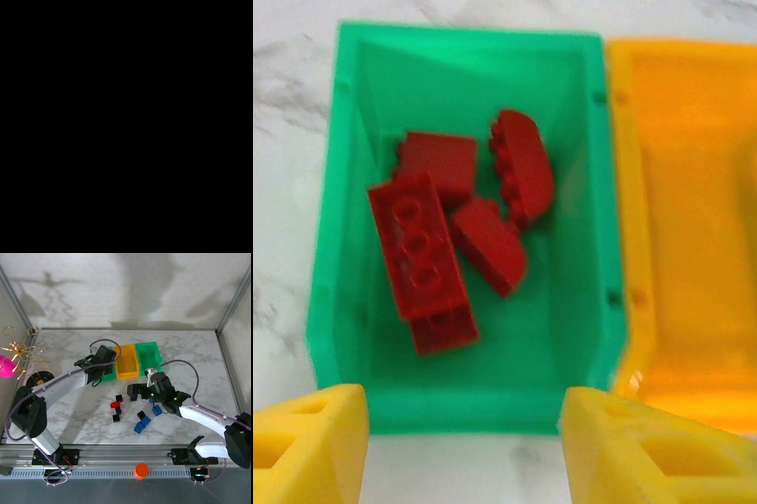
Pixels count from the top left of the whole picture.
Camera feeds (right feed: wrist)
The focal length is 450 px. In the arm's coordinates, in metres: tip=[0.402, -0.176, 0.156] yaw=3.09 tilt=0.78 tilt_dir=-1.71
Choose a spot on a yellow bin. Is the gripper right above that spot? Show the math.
Yellow bin: at (735, 227)
Going straight down, the gripper lands at: (445, 398)
Gap right in the picture ≈ 0.173 m
Gap up in the picture ≈ 0.100 m
Picture right, in the arm's axes = (cos(yaw), sin(yaw)) = (cos(3.09), sin(3.09)) = (-0.999, 0.052)
Picture up, in the arm's axes = (-sin(yaw), cos(yaw)) = (-0.052, -0.999)
Move = gap right × picture right + gap up × picture up = 0.173 × (-0.999, 0.052) + 0.100 × (-0.052, -0.999) = (-0.178, -0.091) m
Goal = tip + move = (0.402, -0.176) + (-0.178, -0.091) = (0.224, -0.267) m
Distance to move = √((-0.178)² + (-0.091)²) = 0.200 m
Lined up (within 0.02 m)? 0.200 ≥ 0.02, so no
